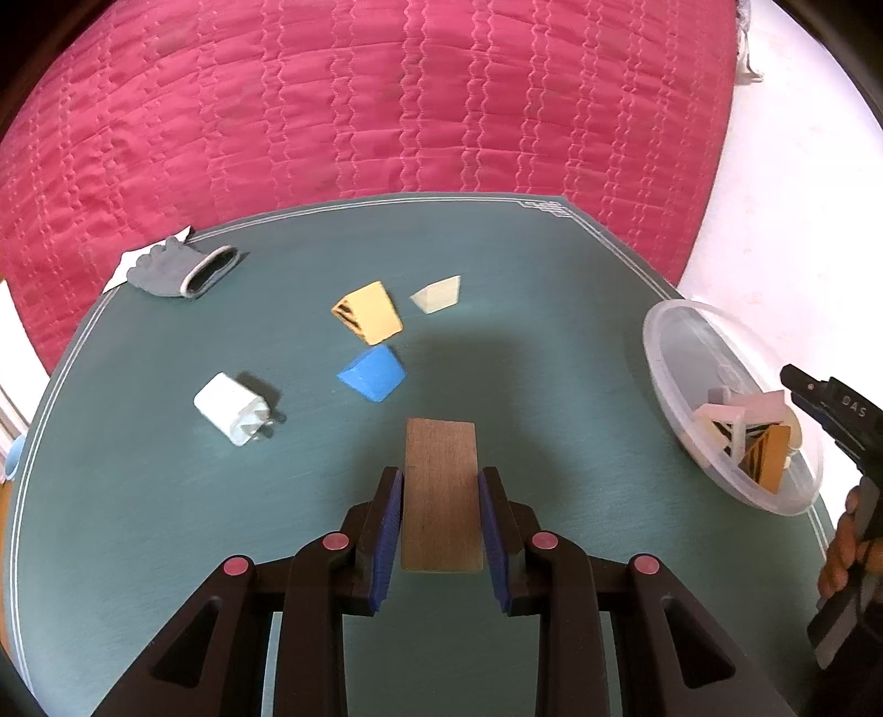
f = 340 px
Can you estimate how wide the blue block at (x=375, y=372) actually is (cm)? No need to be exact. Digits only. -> 3
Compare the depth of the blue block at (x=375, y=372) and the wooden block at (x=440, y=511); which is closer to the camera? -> wooden block
